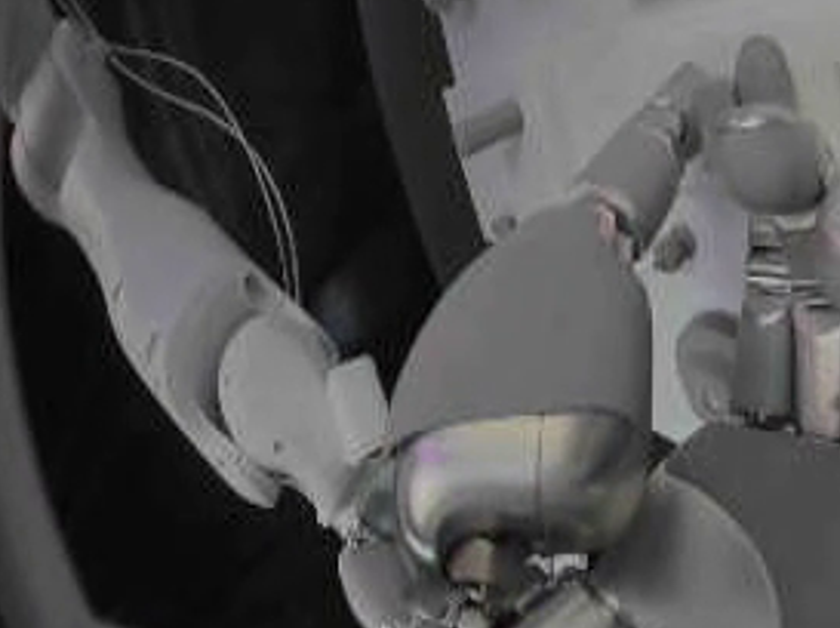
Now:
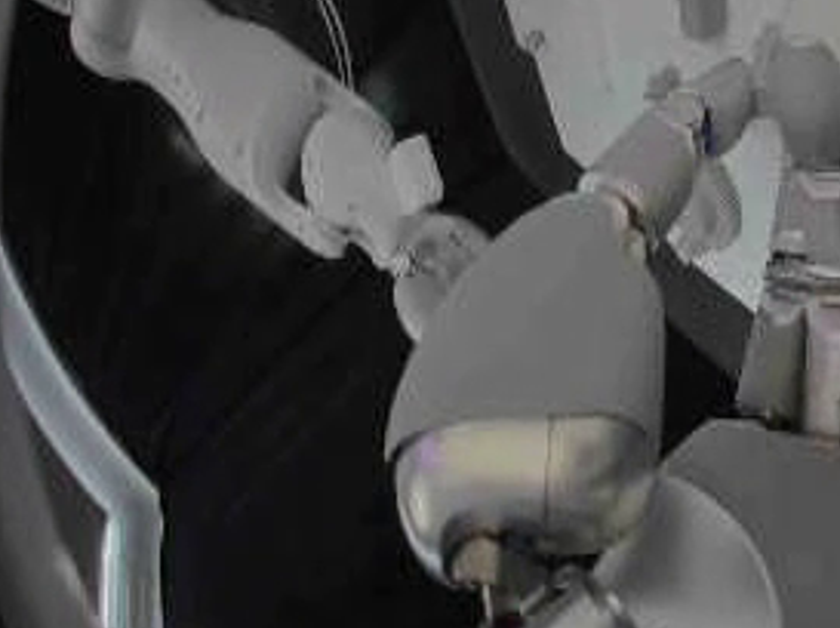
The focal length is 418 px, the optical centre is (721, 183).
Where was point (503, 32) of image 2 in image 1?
[467, 228]
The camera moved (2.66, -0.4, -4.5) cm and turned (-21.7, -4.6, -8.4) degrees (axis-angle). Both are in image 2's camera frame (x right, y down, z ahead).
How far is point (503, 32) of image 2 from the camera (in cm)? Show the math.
In image 1: (467, 228)
Lens distortion: too large to triangulate
Depth by eye ~ 40.5 cm
